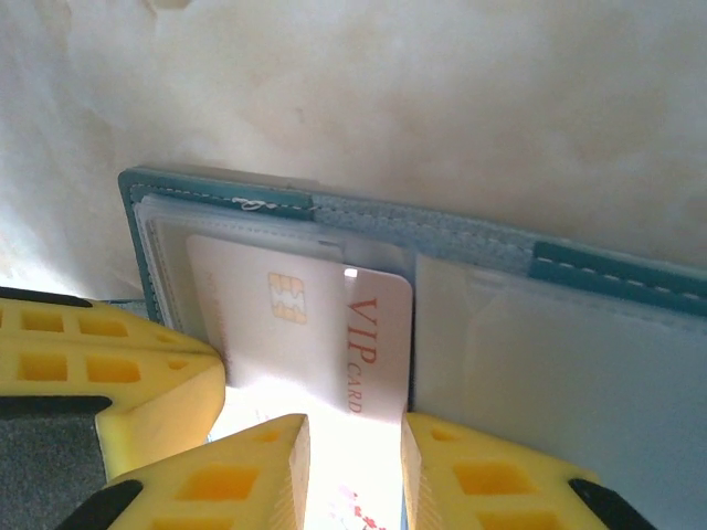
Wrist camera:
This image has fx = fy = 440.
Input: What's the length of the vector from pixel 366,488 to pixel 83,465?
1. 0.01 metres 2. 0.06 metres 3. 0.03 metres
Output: 2. 0.06 metres
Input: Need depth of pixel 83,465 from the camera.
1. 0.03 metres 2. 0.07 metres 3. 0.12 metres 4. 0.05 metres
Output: 2. 0.07 metres
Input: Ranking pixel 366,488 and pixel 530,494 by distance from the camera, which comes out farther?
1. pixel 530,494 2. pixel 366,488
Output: 2. pixel 366,488
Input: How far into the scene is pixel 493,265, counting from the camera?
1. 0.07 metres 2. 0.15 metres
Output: 1. 0.07 metres
